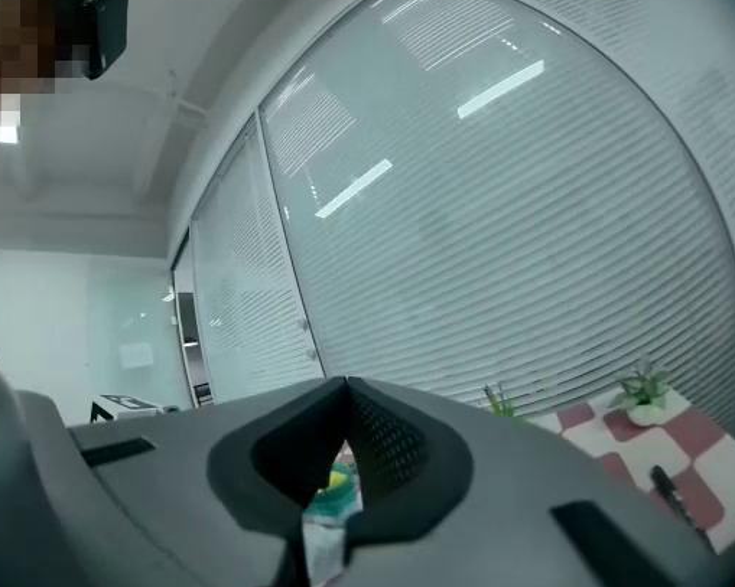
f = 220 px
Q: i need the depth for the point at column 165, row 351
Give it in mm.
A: 1609mm
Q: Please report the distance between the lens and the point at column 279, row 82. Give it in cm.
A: 77.4cm
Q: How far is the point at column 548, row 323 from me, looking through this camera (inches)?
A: 14.4in
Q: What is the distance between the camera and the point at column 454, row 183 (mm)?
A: 443mm
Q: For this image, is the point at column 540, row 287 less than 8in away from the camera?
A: no
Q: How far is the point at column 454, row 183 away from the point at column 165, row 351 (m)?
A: 2.581m
